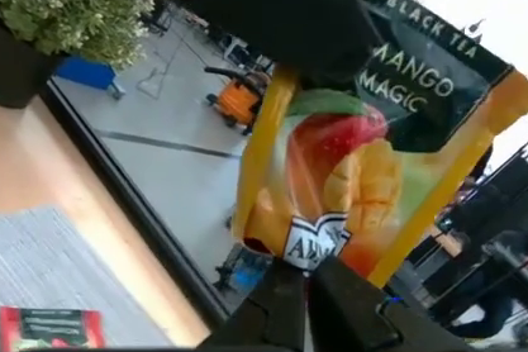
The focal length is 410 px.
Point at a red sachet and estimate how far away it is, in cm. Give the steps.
Pixel: (36, 328)
Edge pixels: (0, 331), (100, 326)
Span in the image = sqrt((100 - 0)^2 + (331 - 326)^2) = 100 px
True span: about 6.2 cm
Distance = focal length * true span / span in the image = 410 * 6.2 / 100 = 25.4 cm
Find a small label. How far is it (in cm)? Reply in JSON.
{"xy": [317, 239], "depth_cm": 9.8}
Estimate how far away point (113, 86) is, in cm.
284.3
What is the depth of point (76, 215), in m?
0.362
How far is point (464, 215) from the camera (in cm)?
253.8
